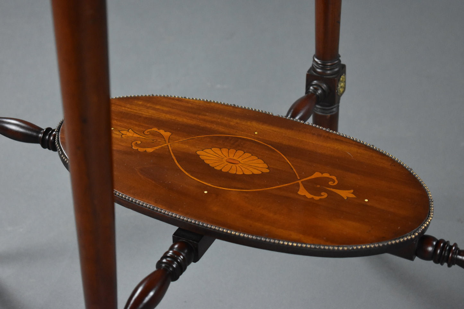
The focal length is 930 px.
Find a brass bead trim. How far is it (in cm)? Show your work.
Location: (281, 242)
Edge pixels: (64, 161), (428, 222)
Size in pixels = √((428 − 64)² + (222 − 161)²) = 369 px
True size ≈ 43.0 cm
Depth = focal length × true size / size in pixels = 930 × 43.0 / 369 = 108.4 cm
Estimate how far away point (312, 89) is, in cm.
141.3
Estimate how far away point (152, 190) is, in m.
1.144
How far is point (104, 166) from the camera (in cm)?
91.4
